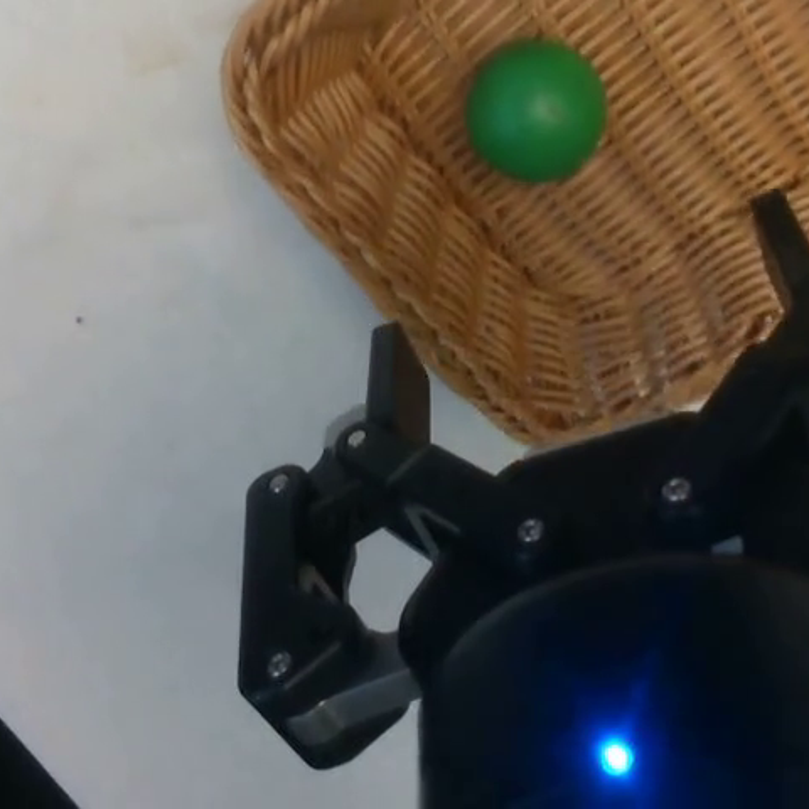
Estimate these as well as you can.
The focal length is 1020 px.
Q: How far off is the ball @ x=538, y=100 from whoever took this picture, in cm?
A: around 31.4 cm
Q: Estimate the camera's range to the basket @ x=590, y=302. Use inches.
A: around 15.2 in
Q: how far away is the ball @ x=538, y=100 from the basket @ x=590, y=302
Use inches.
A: around 3.7 in
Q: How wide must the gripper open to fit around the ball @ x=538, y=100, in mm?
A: around 44 mm
